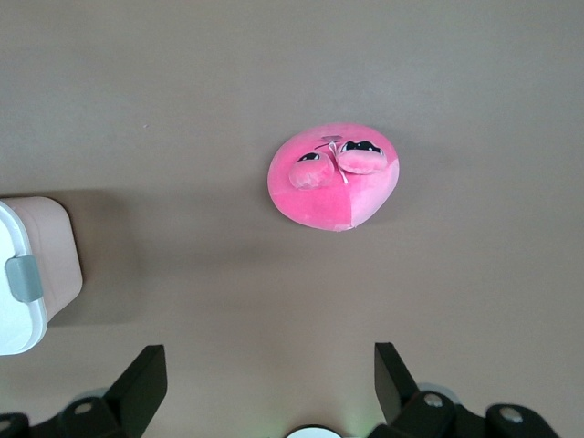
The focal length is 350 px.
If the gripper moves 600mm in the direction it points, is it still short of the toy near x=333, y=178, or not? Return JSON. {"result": false}
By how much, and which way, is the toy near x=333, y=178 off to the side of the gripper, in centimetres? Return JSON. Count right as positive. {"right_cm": 6.0}
